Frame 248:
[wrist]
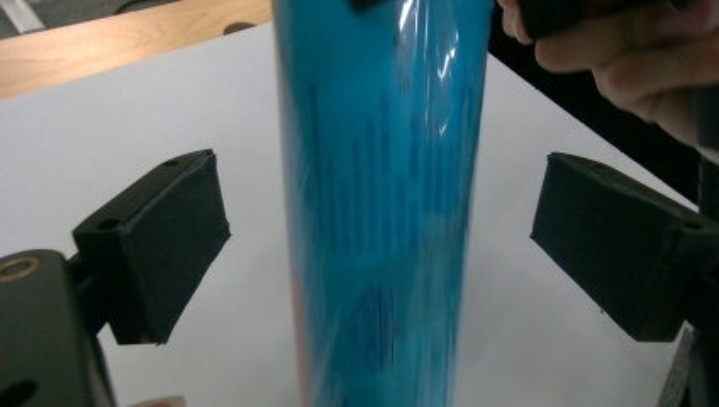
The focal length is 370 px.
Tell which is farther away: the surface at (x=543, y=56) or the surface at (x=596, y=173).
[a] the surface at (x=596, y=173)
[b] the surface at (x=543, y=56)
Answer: b
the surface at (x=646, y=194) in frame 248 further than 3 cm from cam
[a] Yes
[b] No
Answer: a
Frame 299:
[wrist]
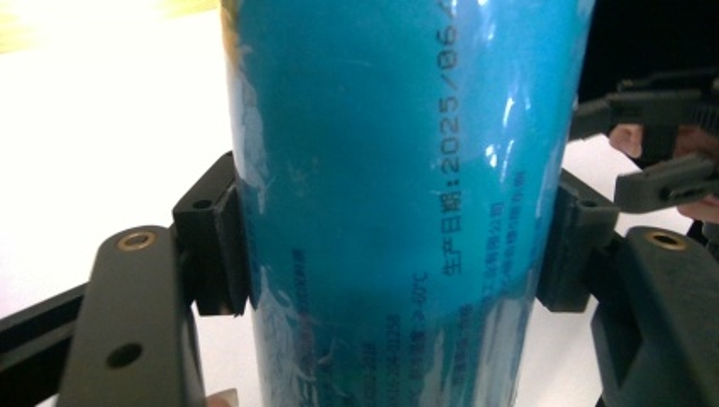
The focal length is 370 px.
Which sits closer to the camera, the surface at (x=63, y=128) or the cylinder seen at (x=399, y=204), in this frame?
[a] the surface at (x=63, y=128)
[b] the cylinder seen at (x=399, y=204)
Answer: b
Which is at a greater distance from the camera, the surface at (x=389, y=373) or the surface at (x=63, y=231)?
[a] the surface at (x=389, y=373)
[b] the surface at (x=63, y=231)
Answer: b
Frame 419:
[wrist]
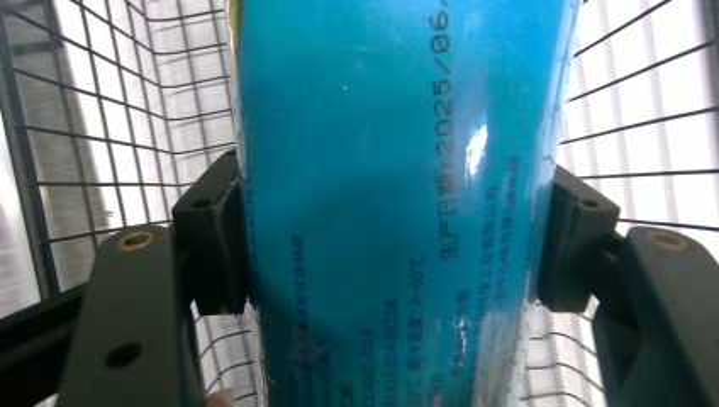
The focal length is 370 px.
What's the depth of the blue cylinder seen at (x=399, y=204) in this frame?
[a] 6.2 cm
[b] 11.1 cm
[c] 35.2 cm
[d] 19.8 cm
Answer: a
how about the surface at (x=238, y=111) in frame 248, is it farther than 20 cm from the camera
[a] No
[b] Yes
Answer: b
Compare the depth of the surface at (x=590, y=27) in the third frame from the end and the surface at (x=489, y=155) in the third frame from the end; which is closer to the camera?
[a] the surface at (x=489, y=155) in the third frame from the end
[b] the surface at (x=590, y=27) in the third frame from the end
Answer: b
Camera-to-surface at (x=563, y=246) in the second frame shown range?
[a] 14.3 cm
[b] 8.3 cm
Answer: b
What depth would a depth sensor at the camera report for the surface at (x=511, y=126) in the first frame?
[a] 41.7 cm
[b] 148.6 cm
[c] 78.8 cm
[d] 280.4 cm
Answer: a
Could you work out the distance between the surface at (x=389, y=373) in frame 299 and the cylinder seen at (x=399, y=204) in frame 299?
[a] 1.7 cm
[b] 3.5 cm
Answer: b
